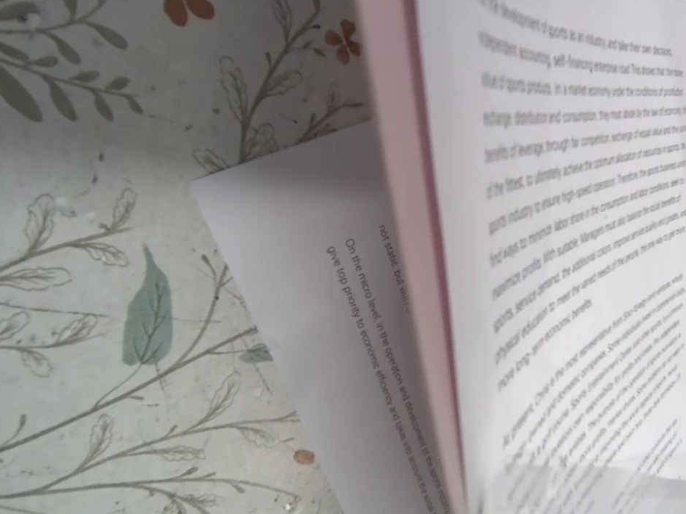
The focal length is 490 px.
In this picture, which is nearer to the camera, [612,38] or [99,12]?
[612,38]

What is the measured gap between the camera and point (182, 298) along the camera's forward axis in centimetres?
17.5

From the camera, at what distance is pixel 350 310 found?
18.5cm

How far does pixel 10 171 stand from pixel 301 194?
75mm

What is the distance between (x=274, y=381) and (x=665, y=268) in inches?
6.25

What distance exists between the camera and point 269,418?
18.7 cm

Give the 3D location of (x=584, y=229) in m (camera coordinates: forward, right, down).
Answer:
(0.135, 0.072, -0.008)

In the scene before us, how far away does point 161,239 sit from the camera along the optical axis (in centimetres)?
17.1

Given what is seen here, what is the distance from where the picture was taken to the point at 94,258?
0.554ft

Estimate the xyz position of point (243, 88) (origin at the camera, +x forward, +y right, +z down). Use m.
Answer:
(0.167, -0.028, -0.048)

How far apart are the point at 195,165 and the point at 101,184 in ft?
0.082

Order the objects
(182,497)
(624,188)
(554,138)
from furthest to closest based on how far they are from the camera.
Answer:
(182,497), (624,188), (554,138)

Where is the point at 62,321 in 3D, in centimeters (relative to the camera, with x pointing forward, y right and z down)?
(17.0, -7.8, 1.8)

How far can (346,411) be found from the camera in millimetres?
192

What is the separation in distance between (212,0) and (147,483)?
145 mm

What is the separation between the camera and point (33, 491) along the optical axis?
0.583ft

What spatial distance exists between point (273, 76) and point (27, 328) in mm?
99

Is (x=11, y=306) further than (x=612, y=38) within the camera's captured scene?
Yes

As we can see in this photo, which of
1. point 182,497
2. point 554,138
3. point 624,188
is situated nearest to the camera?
point 554,138

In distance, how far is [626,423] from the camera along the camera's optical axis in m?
0.169

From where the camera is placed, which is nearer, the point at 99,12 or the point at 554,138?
the point at 554,138

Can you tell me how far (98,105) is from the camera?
6.37 inches

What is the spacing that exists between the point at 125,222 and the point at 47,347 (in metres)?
0.041
